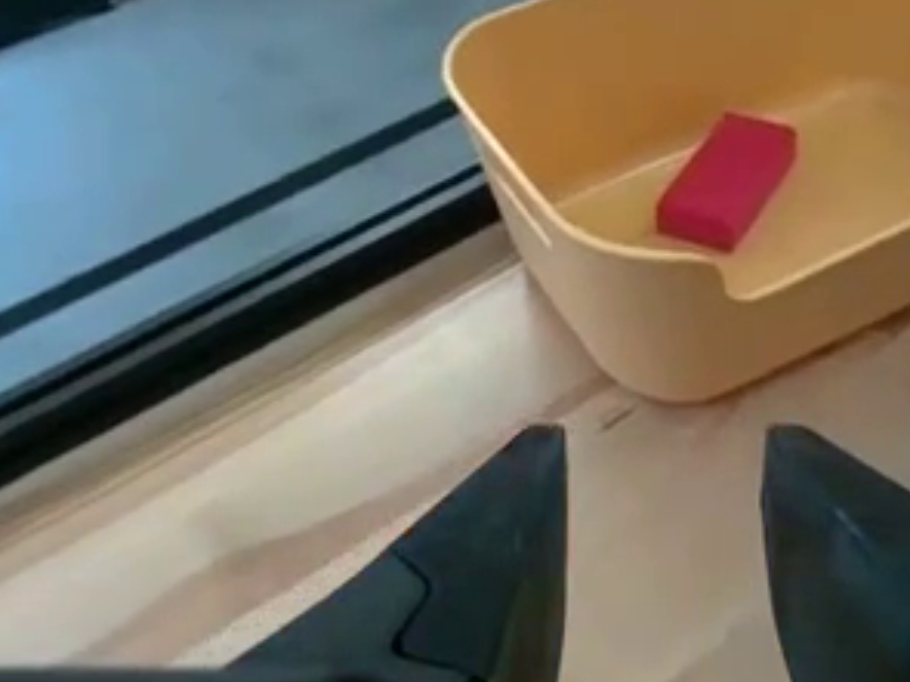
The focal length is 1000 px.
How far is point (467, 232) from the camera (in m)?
0.386
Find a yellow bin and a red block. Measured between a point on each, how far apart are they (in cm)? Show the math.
Yellow bin: at (819, 20), depth ~ 39.7 cm
Red block: at (717, 195), depth ~ 36.2 cm
Offset across the image ~ 8.6 cm
Depth offset = 39.7 - 36.2 = 3.5 cm
Total distance = sqrt(offset across the image**2 + depth offset**2) = sqrt(8.6**2 + 3.5**2) = 9.3 cm
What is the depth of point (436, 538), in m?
0.077
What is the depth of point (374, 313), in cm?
36.4
